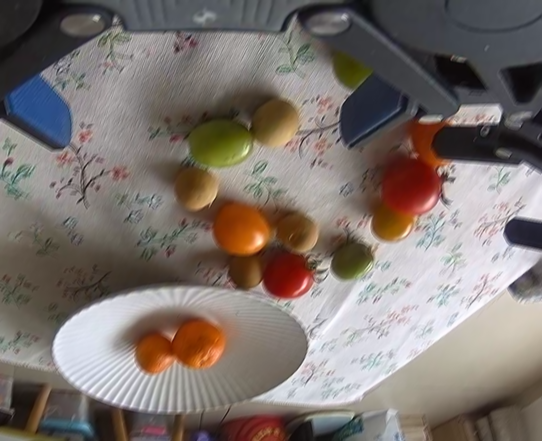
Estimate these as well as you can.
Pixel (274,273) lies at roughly 29.6 centimeters from the camera.
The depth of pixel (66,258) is 28.0 centimeters.
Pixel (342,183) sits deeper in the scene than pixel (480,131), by 10.1 centimeters.
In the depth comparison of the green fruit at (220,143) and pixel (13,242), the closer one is the green fruit at (220,143).
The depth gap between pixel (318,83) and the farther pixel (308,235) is 5.3 centimeters.
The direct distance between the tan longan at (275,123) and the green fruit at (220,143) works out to 3.0 centimeters.
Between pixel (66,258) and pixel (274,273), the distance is 15.4 centimeters.
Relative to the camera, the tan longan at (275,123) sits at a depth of 21.4 centimeters.
